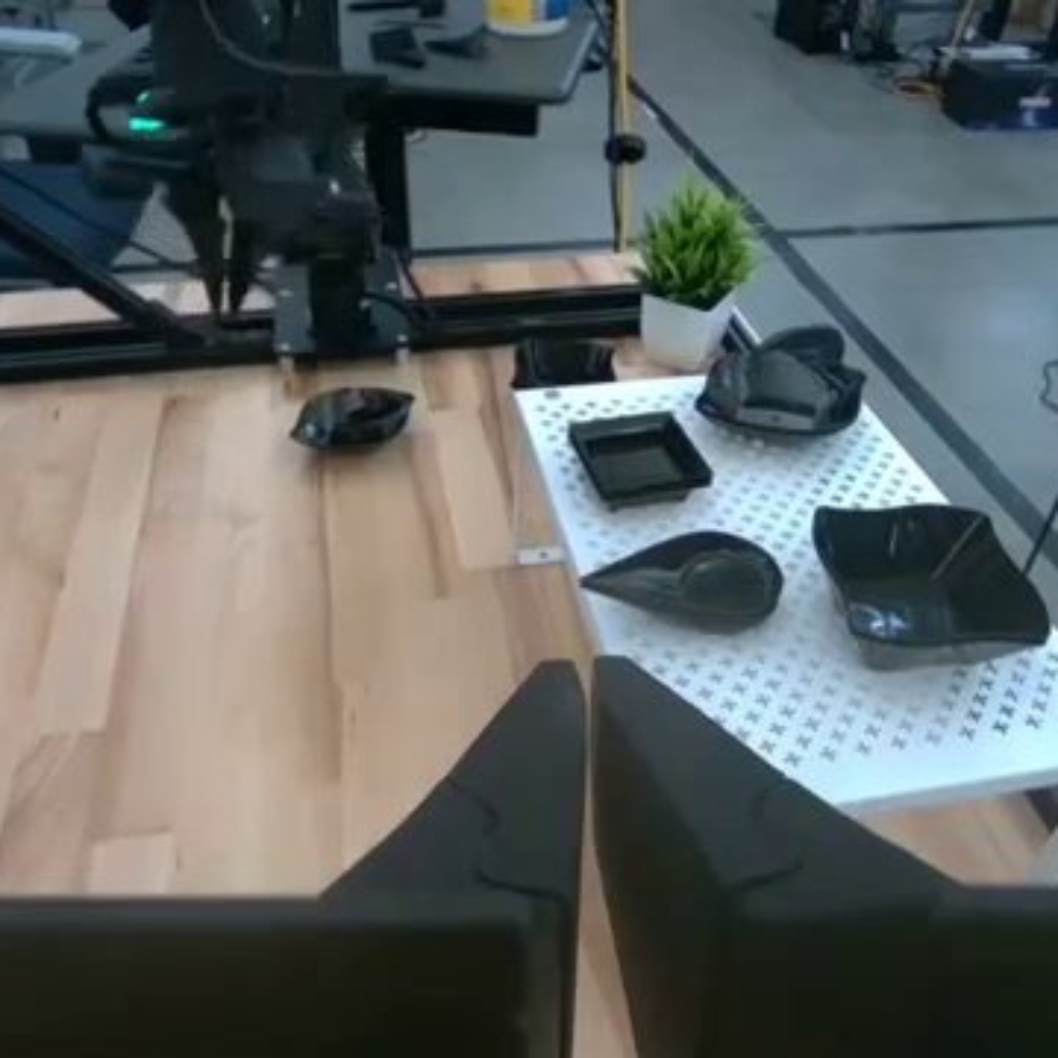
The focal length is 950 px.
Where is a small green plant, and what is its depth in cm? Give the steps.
Location: (697, 233)
Edges: (644, 228), (756, 265)
Size in the image = √((756 − 644)² + (265 − 228)²) = 118 px
Actual size ≈ 10.2 cm
Depth = focal length × actual size / size in the image = 950 × 10.2 / 118 = 82.1 cm
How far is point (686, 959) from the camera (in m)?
0.069
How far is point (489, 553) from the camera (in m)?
0.691
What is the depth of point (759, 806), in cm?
7.0
